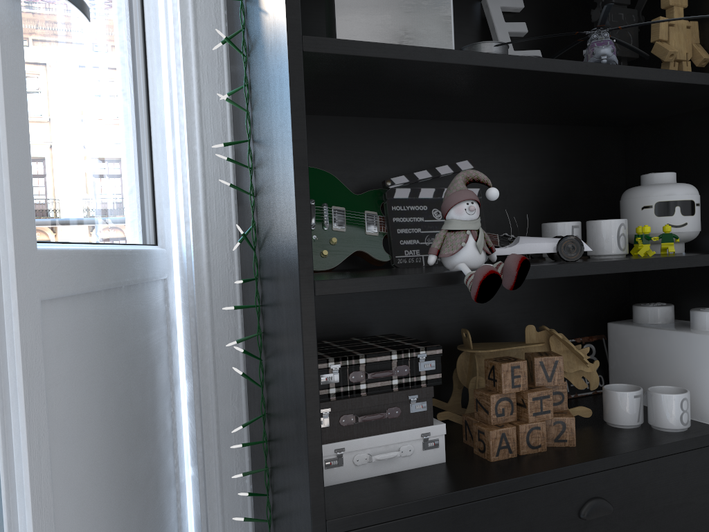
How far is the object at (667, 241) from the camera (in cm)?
109.4
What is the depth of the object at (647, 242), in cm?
104.5
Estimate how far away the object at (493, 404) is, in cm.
100.8
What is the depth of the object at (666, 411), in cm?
108.3
